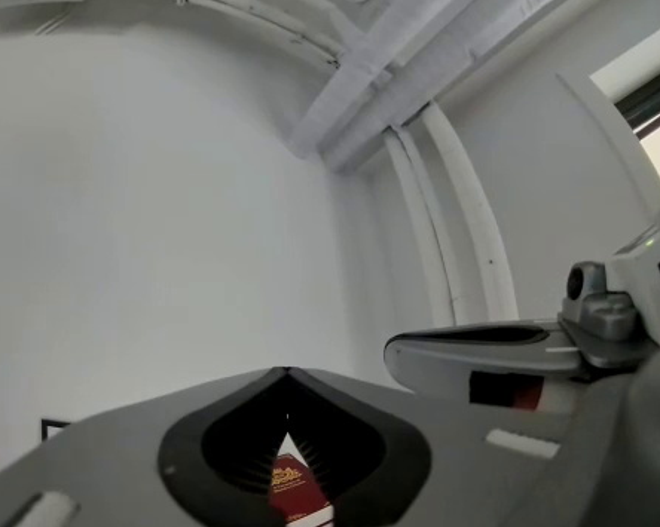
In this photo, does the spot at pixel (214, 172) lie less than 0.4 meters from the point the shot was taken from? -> no
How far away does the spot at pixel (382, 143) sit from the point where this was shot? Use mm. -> about 1053 millimeters
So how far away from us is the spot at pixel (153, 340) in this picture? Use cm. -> about 45.8 centimeters
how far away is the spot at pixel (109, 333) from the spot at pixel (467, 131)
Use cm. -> about 151.3 centimeters
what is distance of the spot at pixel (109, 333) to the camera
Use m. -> about 0.386 meters
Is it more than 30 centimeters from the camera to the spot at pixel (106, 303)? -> yes
